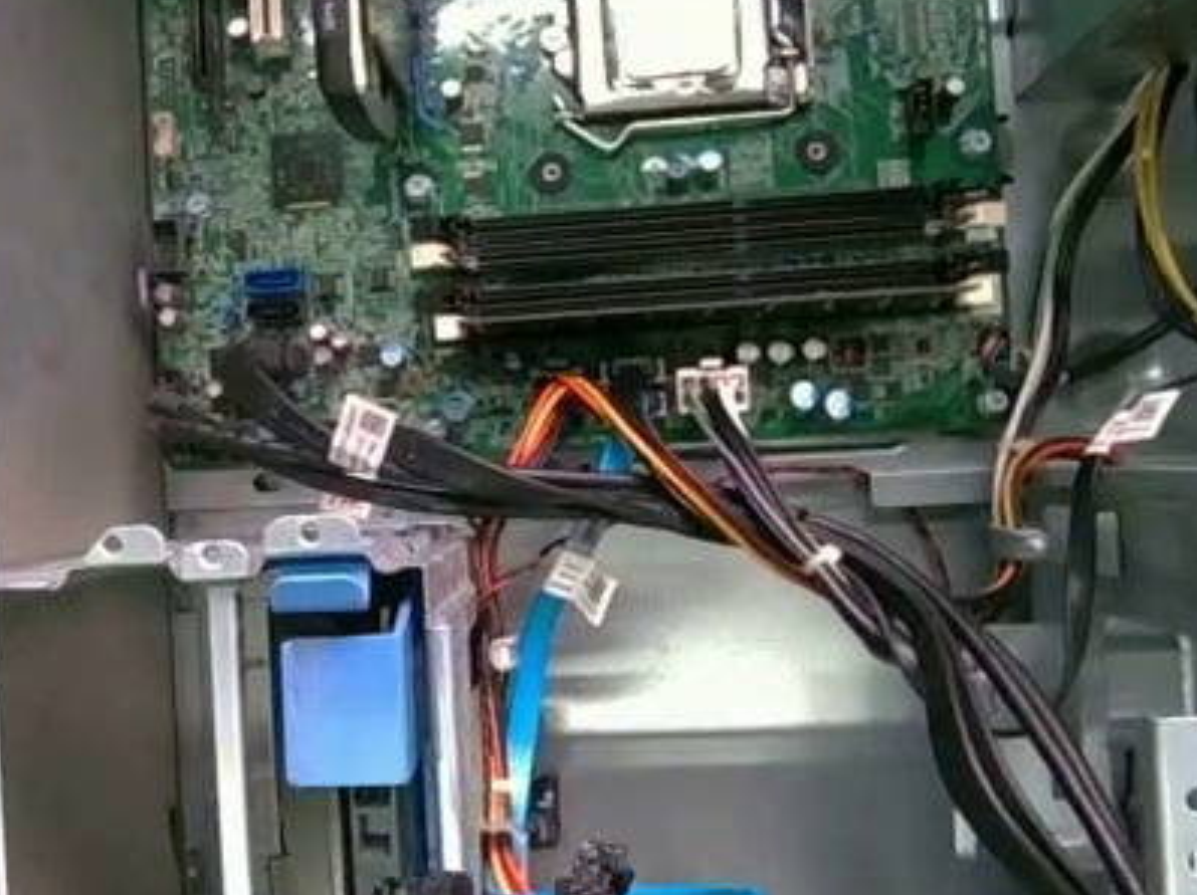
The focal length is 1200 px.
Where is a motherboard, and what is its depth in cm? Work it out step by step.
Pixel: (568, 34)
Edges: (150, 89), (991, 77)
Size in pixels = √((991 − 150)² + (89 − 77)²) = 841 px
Physical size ≈ 24.1 cm
Distance from the camera = focal length × physical size ÷ size in pixels = 1200 × 24.1 ÷ 841 = 34.4 cm
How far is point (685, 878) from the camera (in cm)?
35.6
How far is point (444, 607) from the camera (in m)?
0.239
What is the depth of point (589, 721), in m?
0.359
